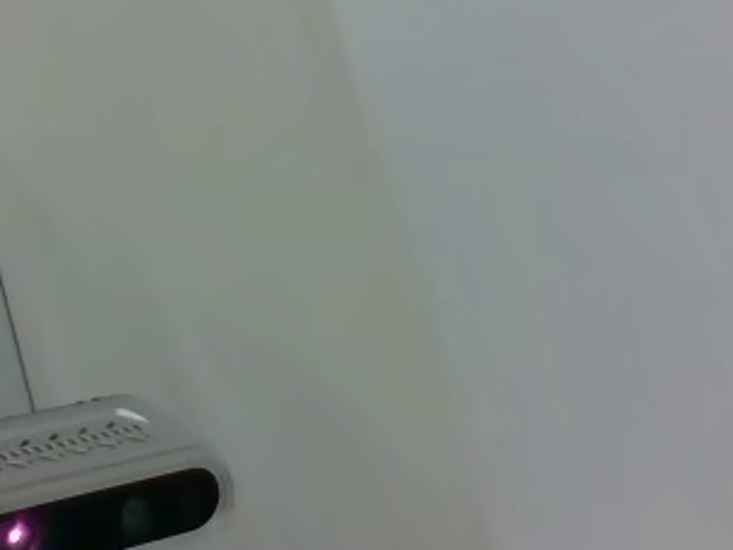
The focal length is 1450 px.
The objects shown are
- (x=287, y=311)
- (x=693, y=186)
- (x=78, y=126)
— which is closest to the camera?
(x=693, y=186)

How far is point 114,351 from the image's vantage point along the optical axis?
1.721 meters

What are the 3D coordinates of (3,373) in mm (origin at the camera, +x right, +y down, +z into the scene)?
(-515, 141, 2037)

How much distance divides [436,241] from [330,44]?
17.27 inches

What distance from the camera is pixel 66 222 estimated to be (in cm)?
180.5

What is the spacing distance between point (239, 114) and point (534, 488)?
0.667 metres

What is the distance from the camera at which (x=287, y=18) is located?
1265 millimetres

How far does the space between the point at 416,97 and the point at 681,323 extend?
0.210m

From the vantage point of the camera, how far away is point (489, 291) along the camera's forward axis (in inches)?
30.88

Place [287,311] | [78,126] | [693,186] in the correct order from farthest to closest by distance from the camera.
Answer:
[78,126], [287,311], [693,186]

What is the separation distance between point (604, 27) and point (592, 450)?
0.714 ft

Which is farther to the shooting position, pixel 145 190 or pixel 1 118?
pixel 1 118

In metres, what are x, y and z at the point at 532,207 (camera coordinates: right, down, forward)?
(0.082, -0.034, 0.736)

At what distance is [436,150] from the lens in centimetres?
79.3

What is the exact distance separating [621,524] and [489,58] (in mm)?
243

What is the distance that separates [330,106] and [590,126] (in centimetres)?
56.5

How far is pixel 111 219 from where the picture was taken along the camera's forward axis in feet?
5.509

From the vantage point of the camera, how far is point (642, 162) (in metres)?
0.658

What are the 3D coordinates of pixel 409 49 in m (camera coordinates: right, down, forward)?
(0.023, -0.123, 0.793)

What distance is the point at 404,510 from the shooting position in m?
1.205

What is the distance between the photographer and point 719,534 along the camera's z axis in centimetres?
68.7

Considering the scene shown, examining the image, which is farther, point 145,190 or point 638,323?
point 145,190
